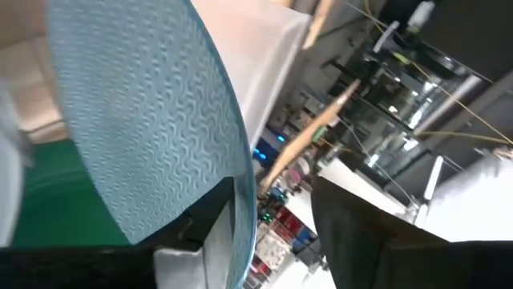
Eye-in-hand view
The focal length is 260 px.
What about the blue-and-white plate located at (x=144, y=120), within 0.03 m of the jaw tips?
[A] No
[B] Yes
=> [A]
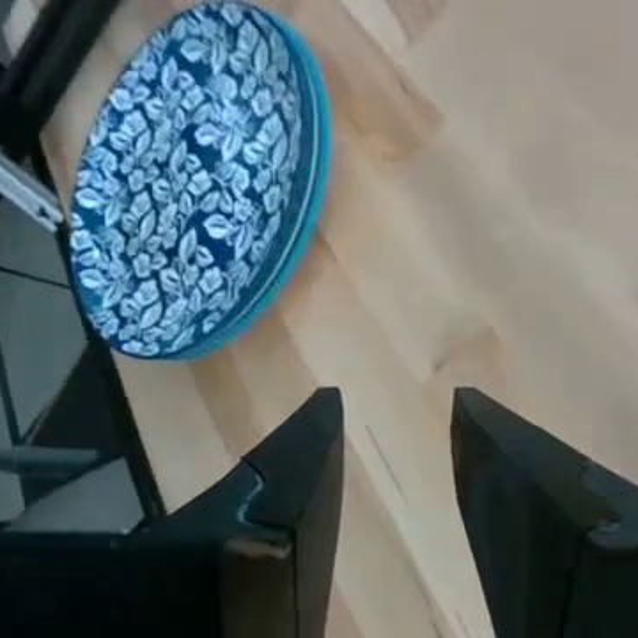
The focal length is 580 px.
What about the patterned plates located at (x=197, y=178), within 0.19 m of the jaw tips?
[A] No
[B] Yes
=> [A]
